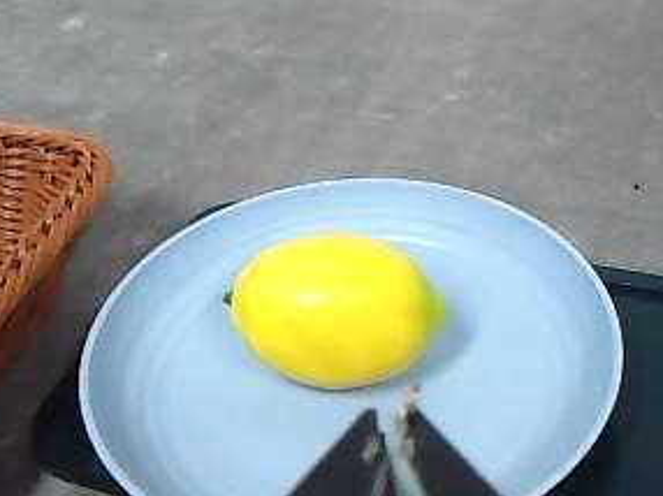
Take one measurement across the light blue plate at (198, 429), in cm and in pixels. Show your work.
True size ≈ 19.4 cm
Edge pixels: (81, 390), (616, 318)
Apparent size = √((616 − 81)² + (390 − 318)²) = 540 px
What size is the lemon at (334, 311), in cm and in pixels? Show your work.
True size ≈ 7.6 cm
Edge pixels: (232, 311), (443, 311)
Apparent size = 443 − 232 = 211 px
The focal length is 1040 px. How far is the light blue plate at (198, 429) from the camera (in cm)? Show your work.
Depth = focal length × true size ÷ apparent size = 1040 × 19.4 ÷ 540 = 37.4 cm
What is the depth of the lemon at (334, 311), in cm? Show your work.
Depth = focal length × true size ÷ apparent size = 1040 × 7.6 ÷ 211 = 37.5 cm
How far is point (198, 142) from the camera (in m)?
0.547
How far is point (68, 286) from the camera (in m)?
0.461
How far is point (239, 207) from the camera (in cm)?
44.8
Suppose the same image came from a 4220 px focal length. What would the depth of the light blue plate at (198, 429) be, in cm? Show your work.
Depth = focal length × true size ÷ apparent size = 4220 × 19.4 ÷ 540 = 151.6 cm
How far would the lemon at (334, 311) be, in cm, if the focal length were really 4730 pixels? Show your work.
Depth = focal length × true size ÷ apparent size = 4730 × 7.6 ÷ 211 = 170.4 cm
